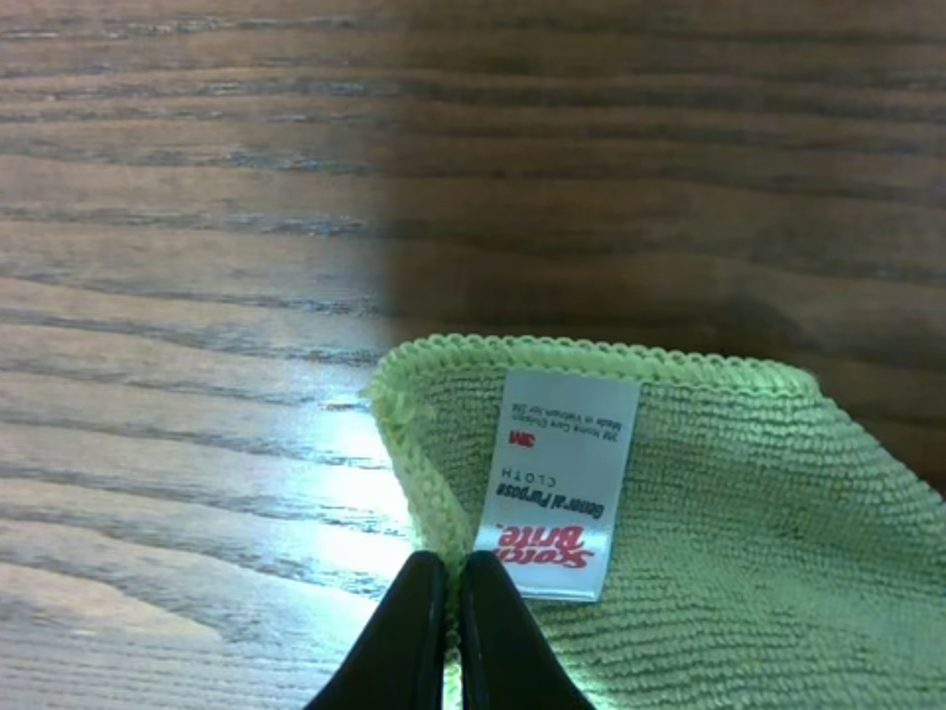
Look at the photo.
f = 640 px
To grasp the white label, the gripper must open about 22 mm.
